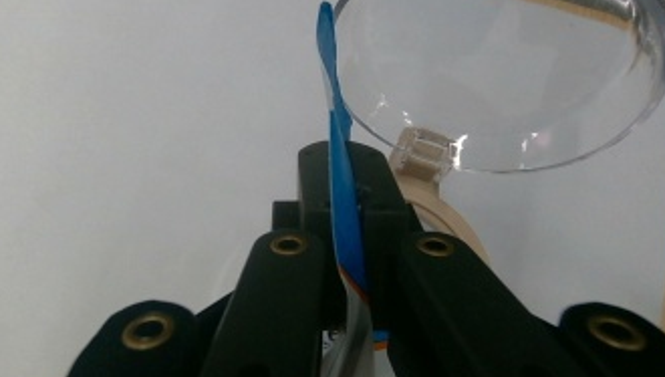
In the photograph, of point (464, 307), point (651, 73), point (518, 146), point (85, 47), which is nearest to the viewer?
point (464, 307)

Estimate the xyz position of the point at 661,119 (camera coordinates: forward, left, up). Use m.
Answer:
(0.278, -0.201, 0.042)

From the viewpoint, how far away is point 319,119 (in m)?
0.268

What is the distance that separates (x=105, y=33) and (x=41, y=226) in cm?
13.1

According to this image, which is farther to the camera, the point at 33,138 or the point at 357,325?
the point at 33,138

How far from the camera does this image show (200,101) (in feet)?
0.881

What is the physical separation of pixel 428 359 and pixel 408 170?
98mm

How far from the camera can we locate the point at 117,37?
27.8 cm

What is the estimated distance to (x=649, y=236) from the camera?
25.9cm

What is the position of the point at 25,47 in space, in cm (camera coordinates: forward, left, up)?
(27.5, 20.2, 9.3)

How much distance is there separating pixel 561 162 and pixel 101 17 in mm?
289

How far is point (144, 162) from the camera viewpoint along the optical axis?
25.7 centimetres

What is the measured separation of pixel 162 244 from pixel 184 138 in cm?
6.6

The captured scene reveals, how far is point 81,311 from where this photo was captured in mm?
233

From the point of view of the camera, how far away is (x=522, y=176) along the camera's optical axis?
26.4 cm

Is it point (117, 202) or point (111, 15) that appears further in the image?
point (111, 15)

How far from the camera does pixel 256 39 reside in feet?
0.923

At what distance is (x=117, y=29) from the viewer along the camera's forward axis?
0.919 feet

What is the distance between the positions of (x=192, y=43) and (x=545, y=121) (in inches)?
8.90

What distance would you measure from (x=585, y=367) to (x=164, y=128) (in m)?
0.253

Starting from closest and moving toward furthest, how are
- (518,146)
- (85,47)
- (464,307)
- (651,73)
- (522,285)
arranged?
(464,307) < (651,73) < (518,146) < (522,285) < (85,47)

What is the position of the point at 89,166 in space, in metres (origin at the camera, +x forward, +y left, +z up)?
(0.255, 0.147, 0.013)
